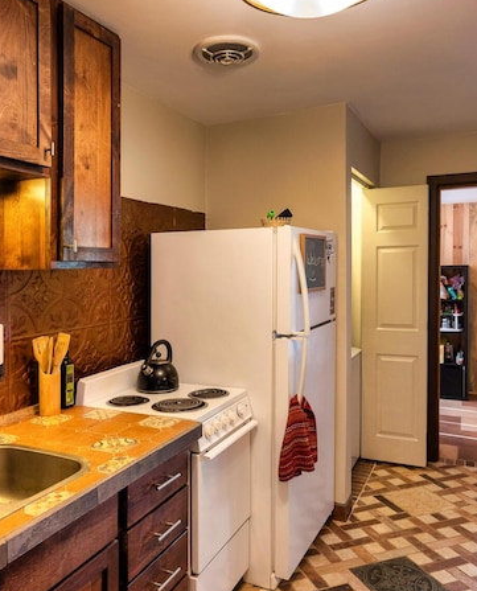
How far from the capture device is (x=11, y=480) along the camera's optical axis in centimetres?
172

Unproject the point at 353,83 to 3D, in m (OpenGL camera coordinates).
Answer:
(0.57, 1.05, -3.05)

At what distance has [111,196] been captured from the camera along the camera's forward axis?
7.34 ft

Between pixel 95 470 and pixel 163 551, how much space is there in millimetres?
483

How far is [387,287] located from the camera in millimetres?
4303

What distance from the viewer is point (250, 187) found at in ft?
11.7

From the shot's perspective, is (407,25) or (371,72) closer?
(407,25)

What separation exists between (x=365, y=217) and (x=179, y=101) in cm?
179

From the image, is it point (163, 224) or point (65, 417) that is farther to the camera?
point (163, 224)

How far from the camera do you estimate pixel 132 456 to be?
64.6 inches

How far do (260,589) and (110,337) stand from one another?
4.57ft

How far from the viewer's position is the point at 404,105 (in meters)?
3.51

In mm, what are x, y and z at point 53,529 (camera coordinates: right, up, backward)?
(-429, -541, -1233)

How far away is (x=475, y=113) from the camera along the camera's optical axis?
12.3 ft

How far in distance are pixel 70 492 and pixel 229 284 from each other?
1456 mm

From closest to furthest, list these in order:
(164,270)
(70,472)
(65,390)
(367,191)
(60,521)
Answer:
(60,521) → (70,472) → (65,390) → (164,270) → (367,191)

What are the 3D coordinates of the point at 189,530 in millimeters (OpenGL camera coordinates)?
(-182, -875, -2001)

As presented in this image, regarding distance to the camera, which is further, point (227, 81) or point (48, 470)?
point (227, 81)

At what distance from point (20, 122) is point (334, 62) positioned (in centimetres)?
156

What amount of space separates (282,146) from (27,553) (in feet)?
9.21

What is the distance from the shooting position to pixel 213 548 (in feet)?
7.05

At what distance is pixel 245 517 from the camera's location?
2497 mm

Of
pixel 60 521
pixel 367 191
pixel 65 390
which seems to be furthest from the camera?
pixel 367 191
